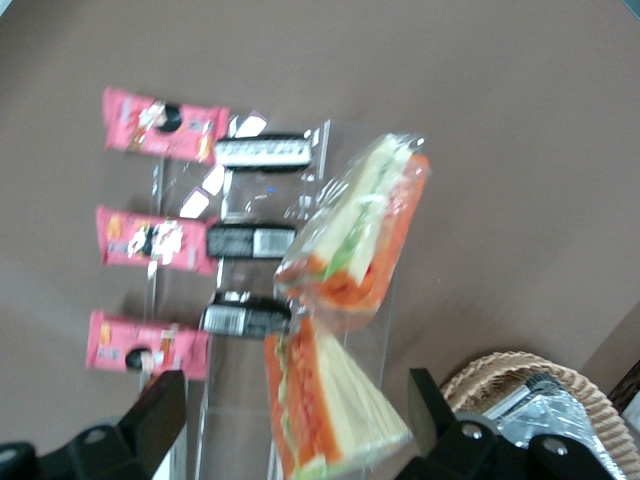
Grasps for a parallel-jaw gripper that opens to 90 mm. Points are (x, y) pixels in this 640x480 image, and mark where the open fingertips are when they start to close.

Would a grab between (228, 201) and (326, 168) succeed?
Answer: No

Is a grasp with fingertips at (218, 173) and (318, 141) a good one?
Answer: Yes

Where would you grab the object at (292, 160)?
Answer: [[266, 124], [268, 186]]

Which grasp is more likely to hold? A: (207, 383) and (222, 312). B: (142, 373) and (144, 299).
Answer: B

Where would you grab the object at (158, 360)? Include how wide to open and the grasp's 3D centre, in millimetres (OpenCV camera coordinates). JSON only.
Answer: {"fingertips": [[160, 309], [165, 367]], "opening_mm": 66, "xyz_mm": [-177, 108, 422]}

